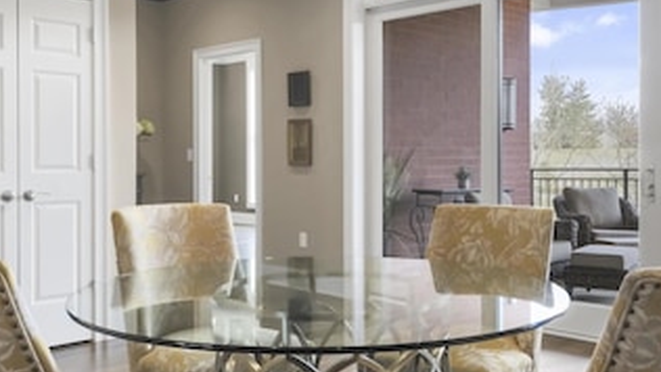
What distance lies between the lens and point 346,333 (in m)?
1.74

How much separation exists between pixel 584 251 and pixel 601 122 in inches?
28.6

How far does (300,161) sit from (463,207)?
279 centimetres

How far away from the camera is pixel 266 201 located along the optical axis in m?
5.99

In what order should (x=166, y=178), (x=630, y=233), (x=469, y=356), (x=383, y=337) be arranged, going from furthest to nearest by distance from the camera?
(x=166, y=178)
(x=630, y=233)
(x=469, y=356)
(x=383, y=337)

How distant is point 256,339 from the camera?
169 cm

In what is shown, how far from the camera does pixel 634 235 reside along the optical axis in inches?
157

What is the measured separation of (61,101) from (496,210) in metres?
2.73

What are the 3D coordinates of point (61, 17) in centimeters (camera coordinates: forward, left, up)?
(440, 153, 96)

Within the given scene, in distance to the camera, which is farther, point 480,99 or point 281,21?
point 281,21

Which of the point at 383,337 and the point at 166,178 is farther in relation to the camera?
the point at 166,178

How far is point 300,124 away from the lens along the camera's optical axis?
564cm

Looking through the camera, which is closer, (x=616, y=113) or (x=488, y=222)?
(x=488, y=222)

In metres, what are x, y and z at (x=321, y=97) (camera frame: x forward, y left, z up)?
(5.50, 0.06, 0.64)

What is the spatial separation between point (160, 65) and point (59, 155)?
2.75m

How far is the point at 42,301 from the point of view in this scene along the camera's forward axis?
4.33m

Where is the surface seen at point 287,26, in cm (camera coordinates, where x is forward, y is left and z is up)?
(575, 32, 120)

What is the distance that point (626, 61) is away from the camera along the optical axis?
4026 millimetres

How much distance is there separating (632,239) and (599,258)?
0.24 m

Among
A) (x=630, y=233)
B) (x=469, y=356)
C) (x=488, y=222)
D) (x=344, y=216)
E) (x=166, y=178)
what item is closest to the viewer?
(x=469, y=356)

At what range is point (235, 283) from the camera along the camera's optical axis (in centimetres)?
246

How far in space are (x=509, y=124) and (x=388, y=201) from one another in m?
1.11

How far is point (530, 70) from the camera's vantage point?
4.49 meters
